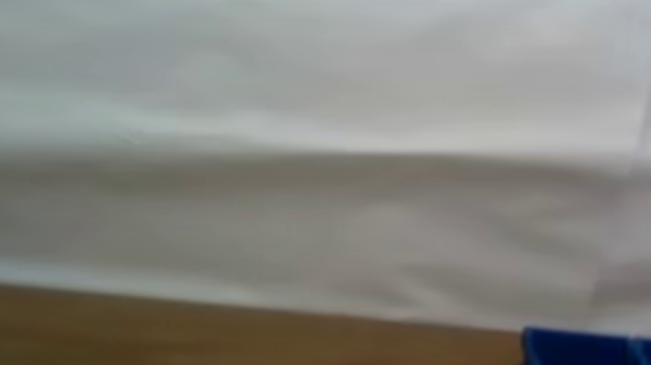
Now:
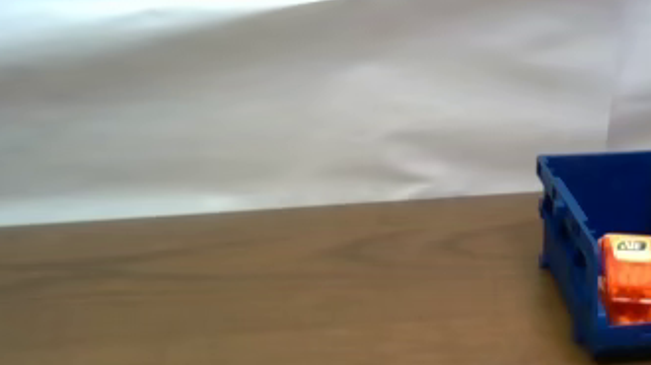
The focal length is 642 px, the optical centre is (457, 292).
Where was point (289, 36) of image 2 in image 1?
[325, 174]
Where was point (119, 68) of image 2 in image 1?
[171, 175]
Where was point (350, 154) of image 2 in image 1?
[360, 277]
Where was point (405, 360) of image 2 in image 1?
out of view
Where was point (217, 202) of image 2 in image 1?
[234, 296]
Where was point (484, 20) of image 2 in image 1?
[498, 190]
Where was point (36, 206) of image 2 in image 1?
[70, 274]
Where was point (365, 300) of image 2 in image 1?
out of view
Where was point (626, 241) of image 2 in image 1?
out of view
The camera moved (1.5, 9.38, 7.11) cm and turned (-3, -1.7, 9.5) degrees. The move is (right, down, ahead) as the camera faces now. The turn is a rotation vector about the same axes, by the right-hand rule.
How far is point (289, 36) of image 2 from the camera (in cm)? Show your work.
Same point in image 1: (325, 174)
Lens distortion: small
Corrected for the turn = (325, 174) rotated by (3, 1.7, -9.5) degrees = (323, 162)
Parallax in y = 162 - 36 = 126 px
Pixels from centre = 162 - 292 = -130 px
Depth = (focal length * move down - pixels from centre * move ahead) / parallax = (642 * 9.38 - (-130) * 7.11) / 126 = (6021.96 - (-924.3)) / 126 = 6946.26 / 126 = 55.1 cm
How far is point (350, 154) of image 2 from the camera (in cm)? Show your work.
Same point in image 1: (360, 277)
Lens distortion: small
Corrected for the turn = (360, 277) rotated by (3, 1.7, -9.5) degrees = (375, 258)
Parallax in y = 258 - 154 = 104 px
Pixels from centre = 258 - 292 = -34 px
Depth = (focal length * move down - pixels from centre * move ahead) / parallax = (642 * 9.38 - (-34) * 7.11) / 104 = (6021.96 - (-241.74)) / 104 = 6263.7 / 104 = 60.2 cm
